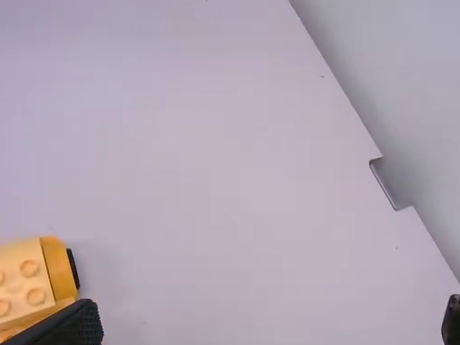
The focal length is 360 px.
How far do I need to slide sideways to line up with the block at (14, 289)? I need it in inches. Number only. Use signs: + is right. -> -5.3
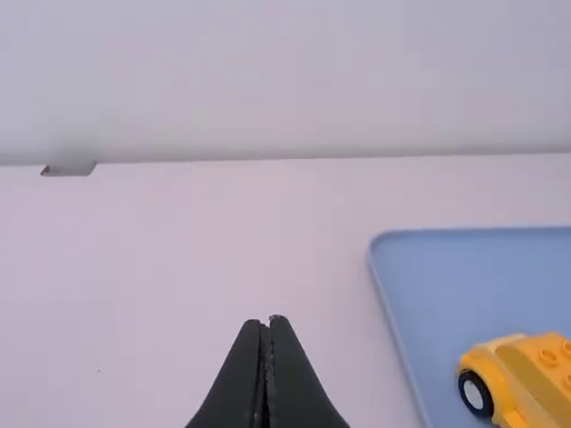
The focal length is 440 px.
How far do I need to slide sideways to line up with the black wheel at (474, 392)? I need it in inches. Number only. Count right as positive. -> +5.3
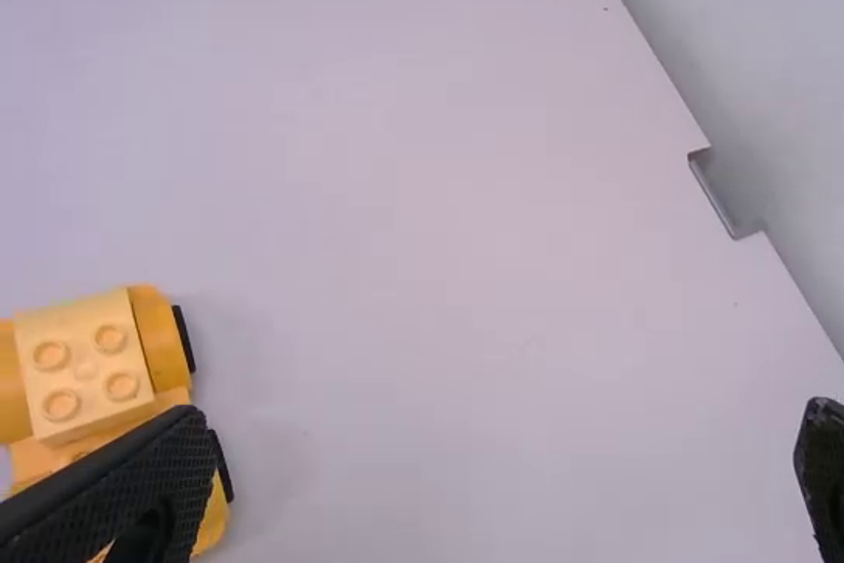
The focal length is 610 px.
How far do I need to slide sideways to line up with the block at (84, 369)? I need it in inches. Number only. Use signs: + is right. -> -5.1
